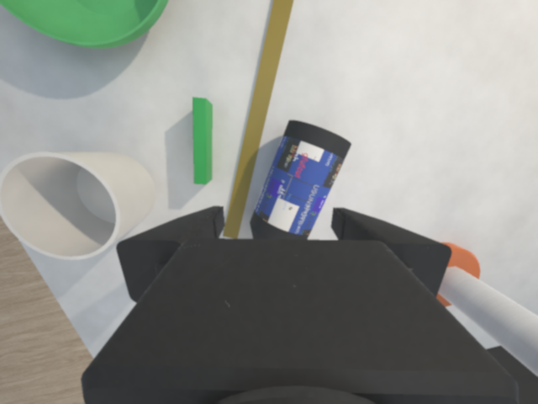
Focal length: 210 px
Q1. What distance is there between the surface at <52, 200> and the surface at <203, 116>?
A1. roughly 164mm

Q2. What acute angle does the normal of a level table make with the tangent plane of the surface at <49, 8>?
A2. roughly 54 deg

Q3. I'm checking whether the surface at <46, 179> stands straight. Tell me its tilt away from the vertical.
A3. roughly 2 deg

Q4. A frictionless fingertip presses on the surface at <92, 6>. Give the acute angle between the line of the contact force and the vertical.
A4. roughly 1 deg

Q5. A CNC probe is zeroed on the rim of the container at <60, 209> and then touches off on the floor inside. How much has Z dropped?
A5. roughly 67mm

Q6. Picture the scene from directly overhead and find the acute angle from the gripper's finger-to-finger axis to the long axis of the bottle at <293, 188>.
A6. roughly 69 deg

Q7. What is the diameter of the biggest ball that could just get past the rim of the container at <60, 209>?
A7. roughly 82mm

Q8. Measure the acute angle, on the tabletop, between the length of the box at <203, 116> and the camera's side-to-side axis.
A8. roughly 85 deg

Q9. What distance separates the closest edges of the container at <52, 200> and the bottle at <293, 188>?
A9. roughly 106mm

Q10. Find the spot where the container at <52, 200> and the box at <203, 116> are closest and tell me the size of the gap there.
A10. roughly 51mm

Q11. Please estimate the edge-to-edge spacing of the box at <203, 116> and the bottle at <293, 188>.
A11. roughly 53mm

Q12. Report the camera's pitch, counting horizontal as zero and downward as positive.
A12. roughly 74 deg

